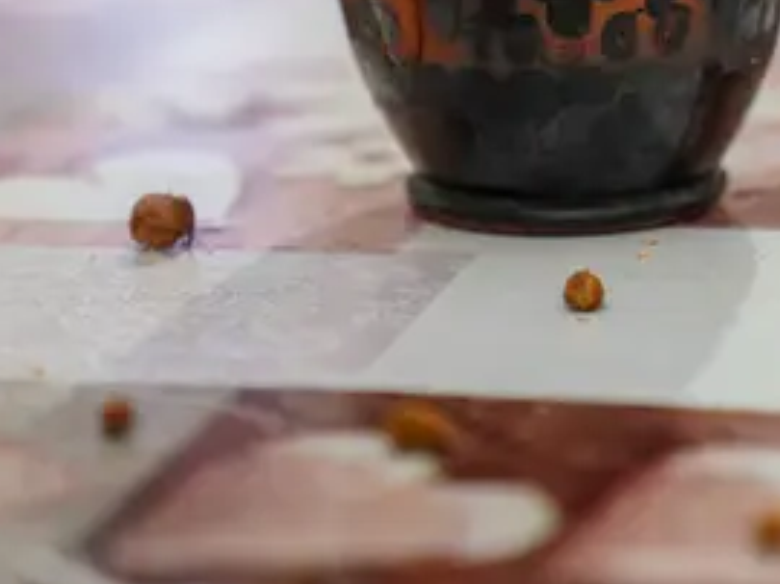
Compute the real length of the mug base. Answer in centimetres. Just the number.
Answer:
5.2
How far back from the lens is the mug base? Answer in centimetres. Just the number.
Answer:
65.6
